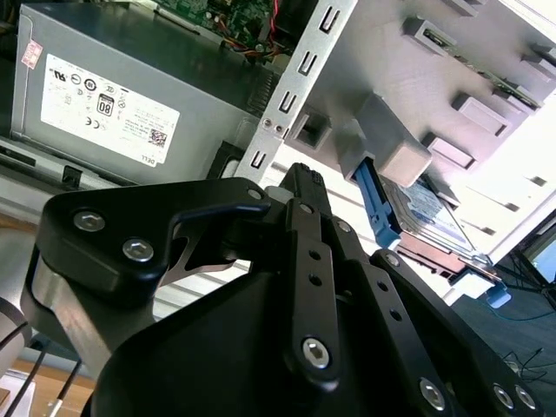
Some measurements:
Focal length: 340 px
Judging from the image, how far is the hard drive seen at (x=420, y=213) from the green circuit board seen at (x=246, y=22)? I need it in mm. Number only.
223
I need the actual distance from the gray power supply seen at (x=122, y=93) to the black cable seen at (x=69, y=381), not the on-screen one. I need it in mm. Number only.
480
